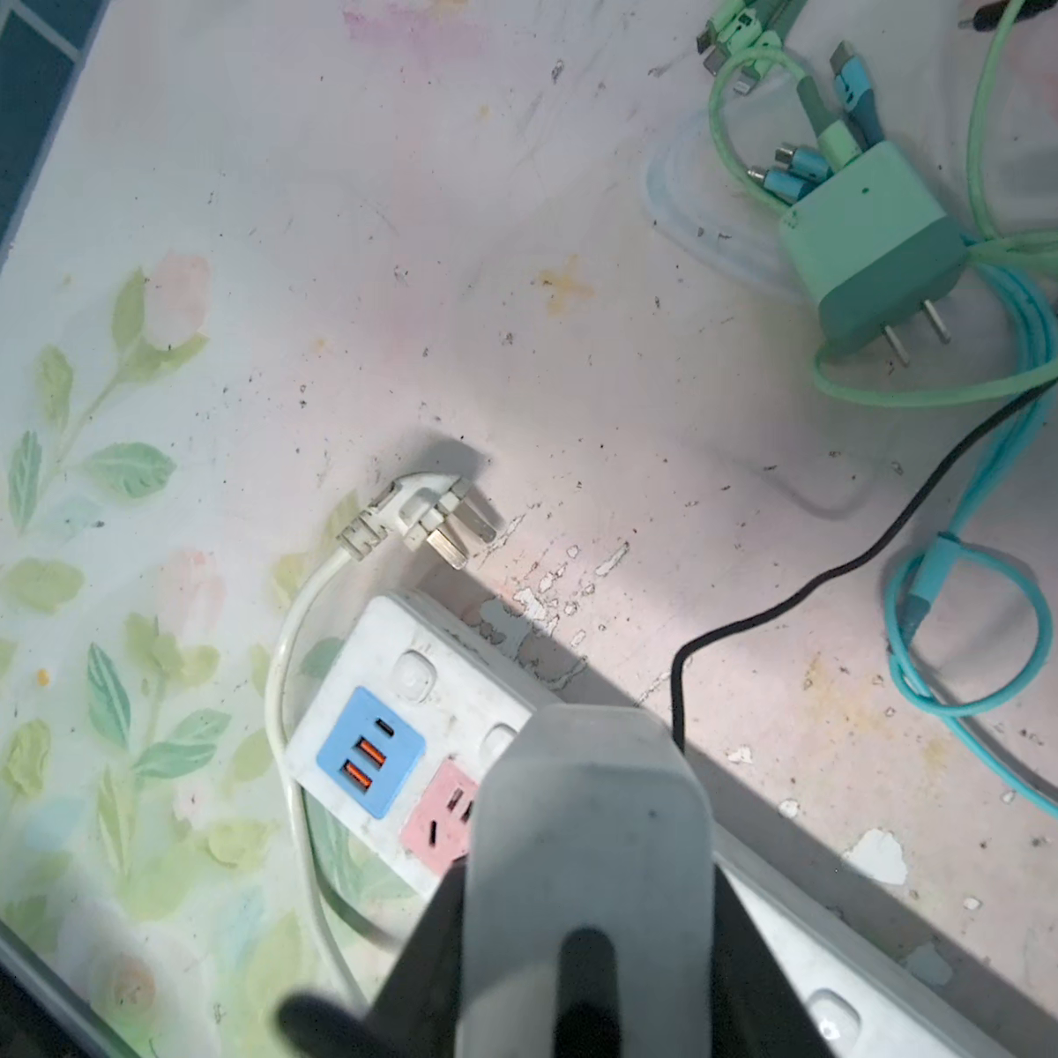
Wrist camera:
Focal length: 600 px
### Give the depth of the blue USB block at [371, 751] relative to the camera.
22.2cm

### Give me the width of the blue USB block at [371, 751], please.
3.4cm

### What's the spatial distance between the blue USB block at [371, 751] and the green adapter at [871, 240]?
23.6cm

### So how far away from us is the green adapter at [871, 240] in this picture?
18.7cm

